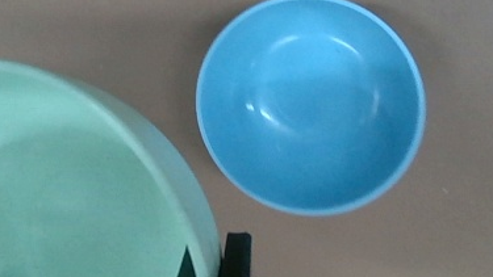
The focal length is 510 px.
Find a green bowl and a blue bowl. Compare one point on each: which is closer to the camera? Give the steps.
Green bowl: at (3, 192), depth: about 17.6 cm
Blue bowl: at (312, 93), depth: about 33.5 cm
Depths: 17.6 < 33.5
Closer to the camera: green bowl
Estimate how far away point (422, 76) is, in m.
0.33
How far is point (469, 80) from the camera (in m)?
0.33
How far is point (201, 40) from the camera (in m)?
0.36
